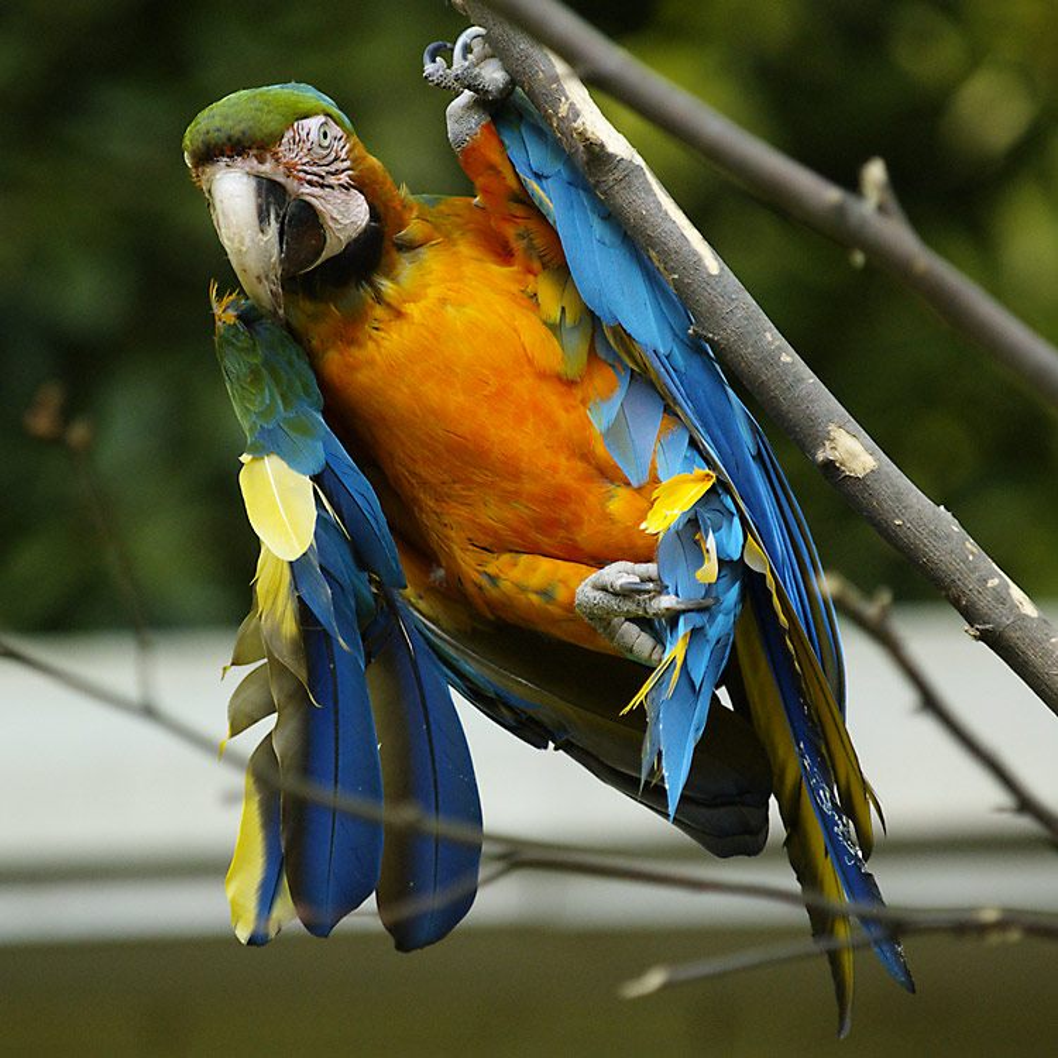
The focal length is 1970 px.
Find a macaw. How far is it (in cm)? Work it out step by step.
Position in the image: (536, 483)
Endpoints: (261, 88), (903, 983)
Apparent size = sqrt((903 - 261)^2 + (983 - 88)^2) = 1101 px
Real size ≈ 58.0 cm
Distance = focal length * real size / apparent size = 1970 * 58.0 / 1101 = 103.8 cm
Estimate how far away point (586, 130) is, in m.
0.881
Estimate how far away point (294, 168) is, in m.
1.025
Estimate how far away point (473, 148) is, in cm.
103.2
